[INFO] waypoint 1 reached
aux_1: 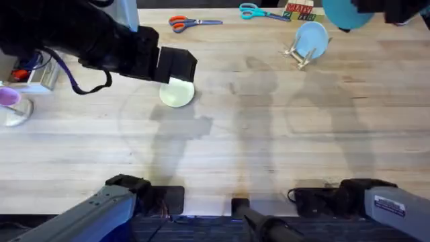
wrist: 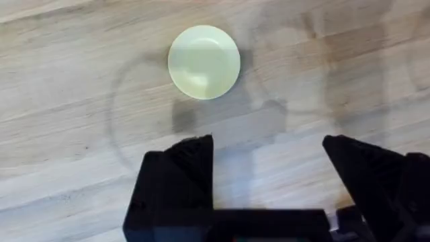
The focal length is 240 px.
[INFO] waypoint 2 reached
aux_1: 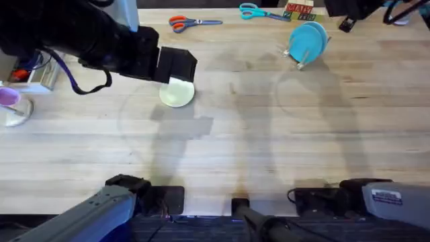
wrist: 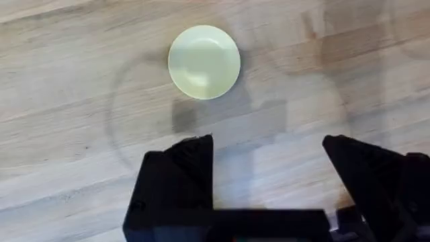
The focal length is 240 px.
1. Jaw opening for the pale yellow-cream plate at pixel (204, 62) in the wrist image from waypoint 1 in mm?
~116 millimeters
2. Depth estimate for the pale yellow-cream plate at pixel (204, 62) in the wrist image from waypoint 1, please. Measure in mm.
~393 millimeters
